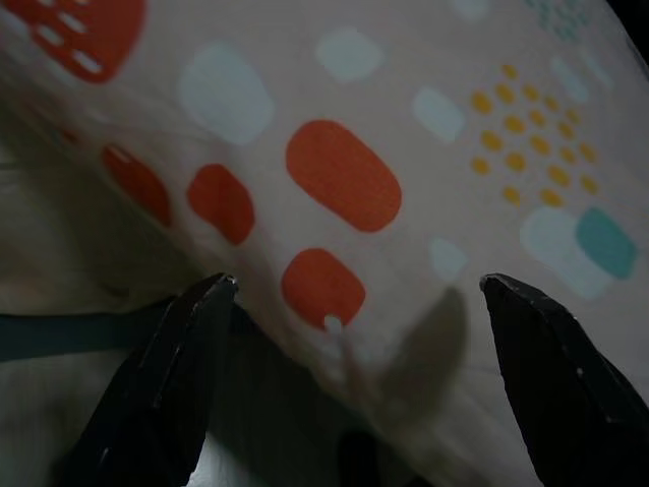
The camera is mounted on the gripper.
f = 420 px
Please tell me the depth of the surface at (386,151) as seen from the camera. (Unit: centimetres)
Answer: 13.7 centimetres
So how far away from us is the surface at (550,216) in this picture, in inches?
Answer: 5.8 inches
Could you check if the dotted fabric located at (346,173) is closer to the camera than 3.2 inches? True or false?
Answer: False
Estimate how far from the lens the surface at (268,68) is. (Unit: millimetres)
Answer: 134 millimetres
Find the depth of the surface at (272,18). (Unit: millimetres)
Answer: 132 millimetres
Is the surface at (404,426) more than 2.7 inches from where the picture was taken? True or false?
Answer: True
